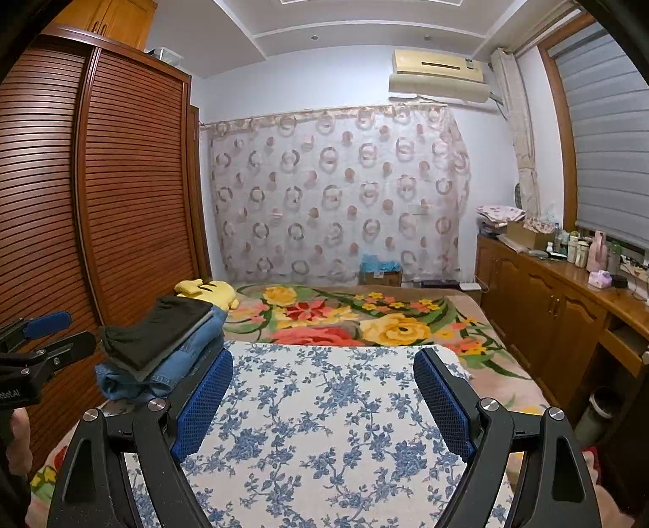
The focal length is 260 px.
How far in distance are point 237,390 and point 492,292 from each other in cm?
189.0

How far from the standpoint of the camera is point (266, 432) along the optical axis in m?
0.35

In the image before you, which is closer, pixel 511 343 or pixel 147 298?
pixel 147 298

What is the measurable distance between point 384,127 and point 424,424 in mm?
2106

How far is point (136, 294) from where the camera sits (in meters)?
0.92

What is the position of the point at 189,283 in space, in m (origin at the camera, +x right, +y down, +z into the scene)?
(-0.636, 0.082, 1.170)

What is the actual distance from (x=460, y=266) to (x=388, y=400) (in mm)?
1973

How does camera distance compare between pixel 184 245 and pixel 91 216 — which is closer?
pixel 91 216

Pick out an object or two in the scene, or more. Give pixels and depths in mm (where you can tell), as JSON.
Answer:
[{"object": "flowered cloth", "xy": [325, 416], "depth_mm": 379}, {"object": "jeans", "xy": [156, 373], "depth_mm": 420}, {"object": "slatted wooden wardrobe", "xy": [114, 204], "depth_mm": 792}, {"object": "wooden cabinet", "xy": [558, 310]}, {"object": "dark pants", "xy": [156, 335], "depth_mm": 468}]

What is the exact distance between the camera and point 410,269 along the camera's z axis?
2.13 m

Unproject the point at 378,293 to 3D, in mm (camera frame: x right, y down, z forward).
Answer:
(297, 156, 1464)

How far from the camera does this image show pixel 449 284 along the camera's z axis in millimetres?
1975

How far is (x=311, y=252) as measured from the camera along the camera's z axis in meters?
2.27

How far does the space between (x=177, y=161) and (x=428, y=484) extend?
153.2 centimetres

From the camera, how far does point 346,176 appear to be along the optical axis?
2090 mm

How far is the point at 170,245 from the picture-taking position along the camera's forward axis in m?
1.17

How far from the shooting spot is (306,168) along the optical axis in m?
2.12
